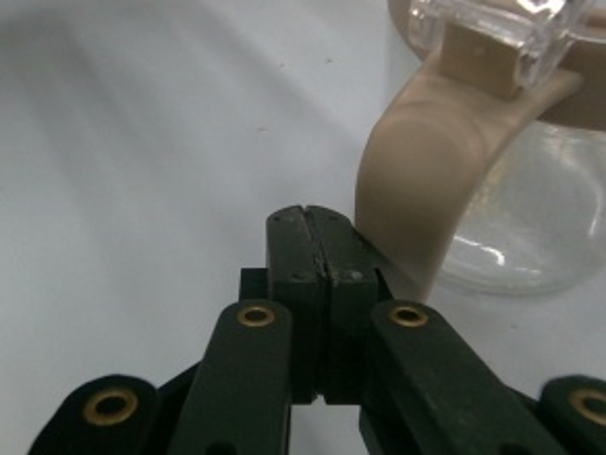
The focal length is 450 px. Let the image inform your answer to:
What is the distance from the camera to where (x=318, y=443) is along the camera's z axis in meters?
0.126

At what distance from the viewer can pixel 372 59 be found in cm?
19.8

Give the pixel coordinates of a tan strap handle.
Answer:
(411, 181)

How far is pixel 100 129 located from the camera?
0.657ft

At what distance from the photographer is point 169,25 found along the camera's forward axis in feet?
0.758

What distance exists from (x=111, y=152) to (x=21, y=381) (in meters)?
0.098

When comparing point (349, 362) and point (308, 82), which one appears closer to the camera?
point (349, 362)

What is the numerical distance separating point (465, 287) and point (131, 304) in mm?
111

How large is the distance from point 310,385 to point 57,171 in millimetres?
166

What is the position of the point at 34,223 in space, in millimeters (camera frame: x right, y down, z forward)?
(-112, -2, 179)

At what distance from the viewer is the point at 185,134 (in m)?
0.191

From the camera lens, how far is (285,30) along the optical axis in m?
0.217

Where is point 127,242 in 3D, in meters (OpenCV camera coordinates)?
(-0.067, 0.006, 0.168)

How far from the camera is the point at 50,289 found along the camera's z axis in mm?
162

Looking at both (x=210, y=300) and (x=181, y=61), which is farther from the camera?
(x=181, y=61)

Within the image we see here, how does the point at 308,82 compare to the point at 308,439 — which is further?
the point at 308,82

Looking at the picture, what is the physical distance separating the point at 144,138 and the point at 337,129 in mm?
85

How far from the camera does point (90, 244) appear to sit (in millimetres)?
170
